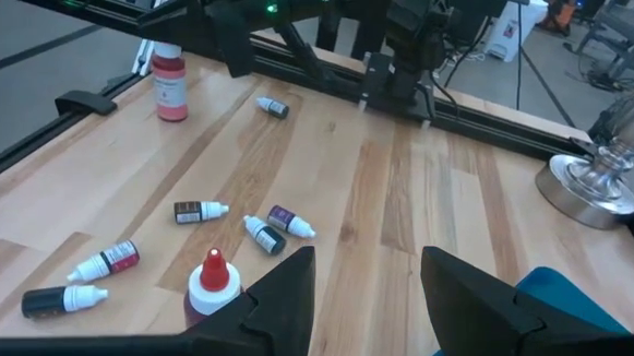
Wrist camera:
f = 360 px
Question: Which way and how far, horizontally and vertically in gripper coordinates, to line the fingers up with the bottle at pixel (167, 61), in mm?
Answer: Shift 195 millimetres to the left and 60 millimetres up.

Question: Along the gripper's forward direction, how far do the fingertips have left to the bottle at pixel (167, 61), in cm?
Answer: The bottle at pixel (167, 61): 32 centimetres.

